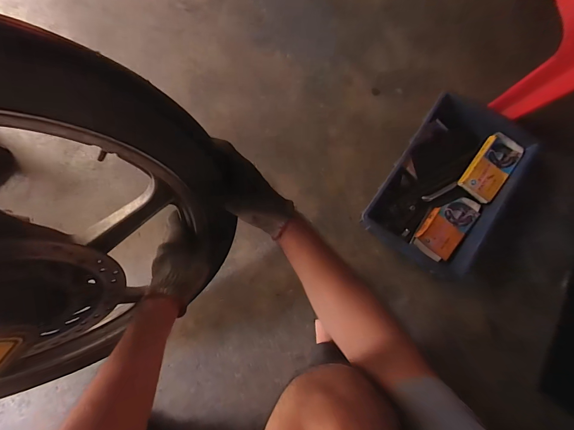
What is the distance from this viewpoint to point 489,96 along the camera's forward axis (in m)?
0.761

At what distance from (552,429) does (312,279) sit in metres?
0.633

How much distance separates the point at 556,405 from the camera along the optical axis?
2.058 ft

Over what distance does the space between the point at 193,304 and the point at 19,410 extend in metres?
0.442

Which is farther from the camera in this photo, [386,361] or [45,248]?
[386,361]

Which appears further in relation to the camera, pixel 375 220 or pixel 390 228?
pixel 390 228

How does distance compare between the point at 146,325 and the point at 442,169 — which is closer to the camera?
the point at 146,325

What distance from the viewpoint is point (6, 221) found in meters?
0.307

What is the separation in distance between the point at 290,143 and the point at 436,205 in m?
0.387

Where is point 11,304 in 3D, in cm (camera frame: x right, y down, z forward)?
(-33.1, 10.8, 36.4)

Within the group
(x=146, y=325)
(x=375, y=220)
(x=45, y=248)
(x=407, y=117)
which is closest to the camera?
(x=45, y=248)

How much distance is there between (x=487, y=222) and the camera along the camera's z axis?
27.34 inches

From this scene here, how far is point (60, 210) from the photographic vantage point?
761 millimetres

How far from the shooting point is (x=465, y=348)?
0.661 metres

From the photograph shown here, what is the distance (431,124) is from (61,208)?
36.77 inches

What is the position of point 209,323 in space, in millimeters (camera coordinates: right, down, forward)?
(-180, 251, 698)

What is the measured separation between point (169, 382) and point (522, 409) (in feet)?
2.460

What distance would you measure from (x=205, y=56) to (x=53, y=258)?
0.671m

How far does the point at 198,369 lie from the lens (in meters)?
0.677

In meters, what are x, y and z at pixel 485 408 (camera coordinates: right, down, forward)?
(0.429, 0.418, 0.655)

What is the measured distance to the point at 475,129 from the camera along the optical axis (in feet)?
2.500

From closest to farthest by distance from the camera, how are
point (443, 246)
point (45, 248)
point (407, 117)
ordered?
point (45, 248) → point (443, 246) → point (407, 117)

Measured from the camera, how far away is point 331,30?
82.8 centimetres
